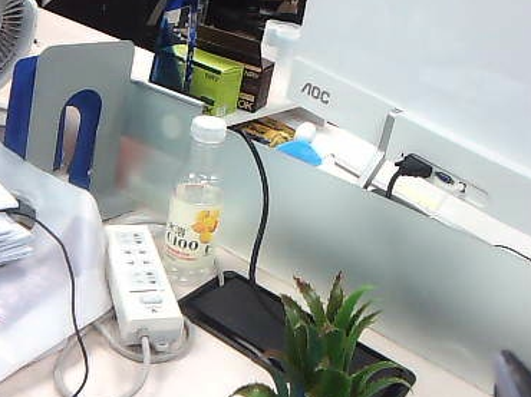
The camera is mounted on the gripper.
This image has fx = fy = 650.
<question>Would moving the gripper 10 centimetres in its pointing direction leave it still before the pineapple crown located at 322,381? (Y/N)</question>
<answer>Y.</answer>
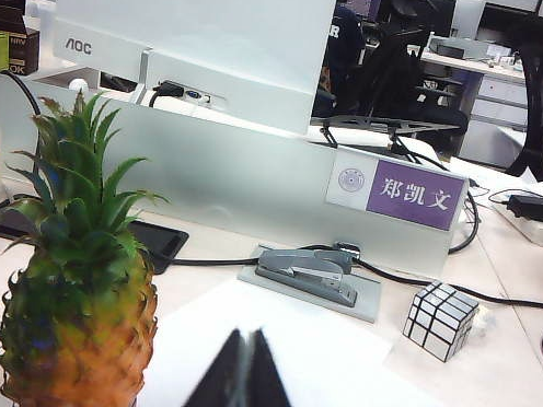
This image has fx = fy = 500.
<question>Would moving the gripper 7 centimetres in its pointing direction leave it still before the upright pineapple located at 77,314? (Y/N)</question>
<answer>Y.</answer>
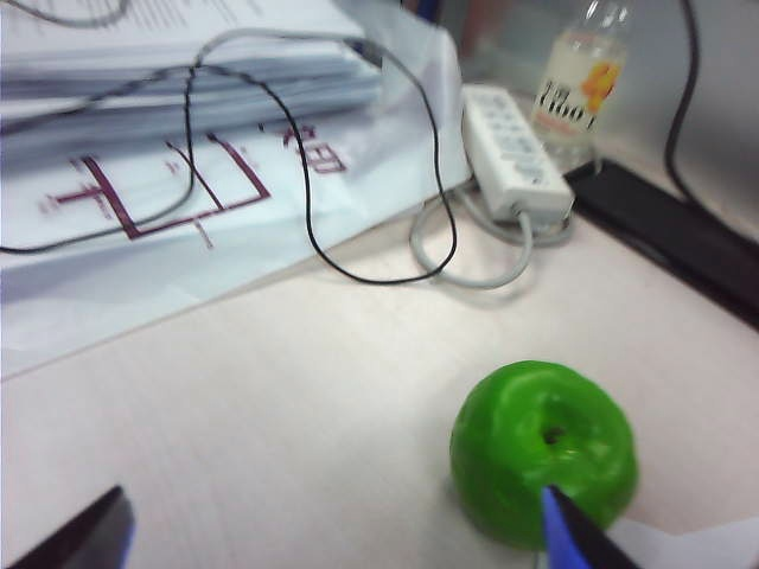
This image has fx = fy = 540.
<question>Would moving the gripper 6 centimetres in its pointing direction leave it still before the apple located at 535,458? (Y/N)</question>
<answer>Y.</answer>
